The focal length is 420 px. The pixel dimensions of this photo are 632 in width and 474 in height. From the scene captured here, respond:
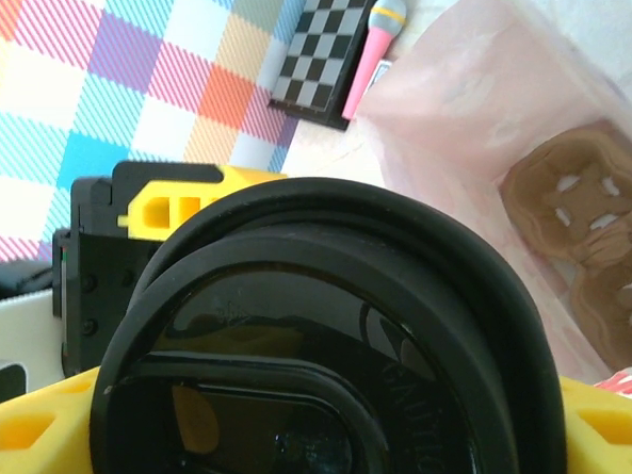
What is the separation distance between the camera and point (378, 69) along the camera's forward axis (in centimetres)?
61.0

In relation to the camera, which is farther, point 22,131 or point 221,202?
point 22,131

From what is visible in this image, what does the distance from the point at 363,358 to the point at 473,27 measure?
0.253 metres

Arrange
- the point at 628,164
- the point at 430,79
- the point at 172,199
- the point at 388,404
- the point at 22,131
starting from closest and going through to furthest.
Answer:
1. the point at 388,404
2. the point at 172,199
3. the point at 430,79
4. the point at 628,164
5. the point at 22,131

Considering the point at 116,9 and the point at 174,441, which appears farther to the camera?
the point at 116,9

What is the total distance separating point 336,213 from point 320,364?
0.089ft

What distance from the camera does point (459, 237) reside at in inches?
2.83

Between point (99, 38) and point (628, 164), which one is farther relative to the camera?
point (99, 38)

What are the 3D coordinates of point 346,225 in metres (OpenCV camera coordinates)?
(0.006, -0.002, 0.077)

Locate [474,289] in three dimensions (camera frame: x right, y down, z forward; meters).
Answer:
(0.027, 0.009, 0.073)

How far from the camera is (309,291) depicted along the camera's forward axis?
68 mm

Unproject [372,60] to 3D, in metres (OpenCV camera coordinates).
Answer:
(0.083, -0.260, 0.611)

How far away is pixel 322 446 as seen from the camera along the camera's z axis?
73 millimetres

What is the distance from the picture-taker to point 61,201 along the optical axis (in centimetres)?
61.9

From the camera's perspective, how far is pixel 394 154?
1.000ft

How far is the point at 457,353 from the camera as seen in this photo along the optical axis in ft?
0.201

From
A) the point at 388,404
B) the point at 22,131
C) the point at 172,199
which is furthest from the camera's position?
the point at 22,131

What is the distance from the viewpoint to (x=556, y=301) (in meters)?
0.379

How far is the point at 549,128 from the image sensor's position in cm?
37.6

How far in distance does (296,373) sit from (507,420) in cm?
3.3

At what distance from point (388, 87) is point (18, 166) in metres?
0.548

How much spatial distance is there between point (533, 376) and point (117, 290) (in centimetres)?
14.7
